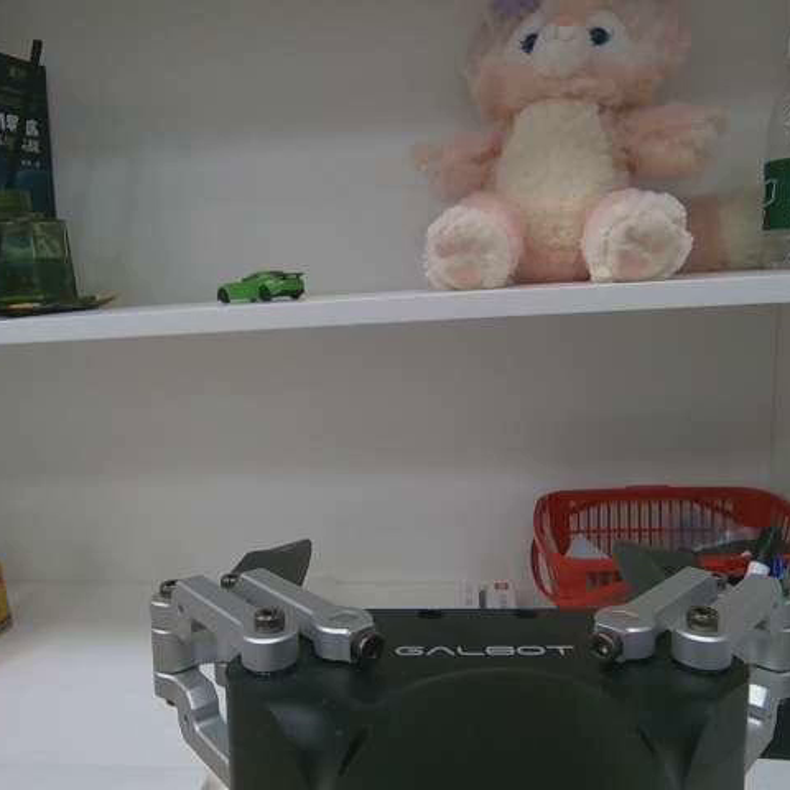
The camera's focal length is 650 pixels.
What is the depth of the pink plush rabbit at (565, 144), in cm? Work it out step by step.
True size ~ 21.4 cm
Edge pixels: (448, 144), (708, 144)
Size in pixels = 708 - 448 = 260 px
Depth = focal length * true size / size in pixels = 650 * 21.4 / 260 = 53.5 cm
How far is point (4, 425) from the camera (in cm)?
79.4
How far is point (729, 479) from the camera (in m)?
0.700
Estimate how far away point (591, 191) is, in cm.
51.8
